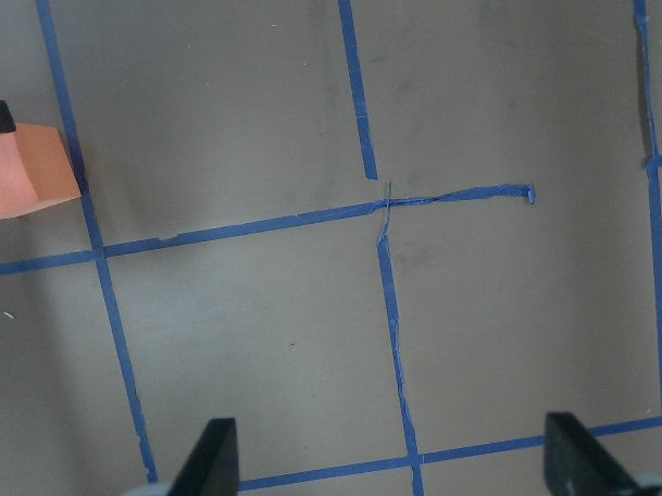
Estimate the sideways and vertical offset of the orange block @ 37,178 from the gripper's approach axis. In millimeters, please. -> left: 250 mm; up: 85 mm
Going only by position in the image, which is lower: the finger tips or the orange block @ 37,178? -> the finger tips
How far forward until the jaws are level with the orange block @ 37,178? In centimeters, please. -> about 22.7 cm
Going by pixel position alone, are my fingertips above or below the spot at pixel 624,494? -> above
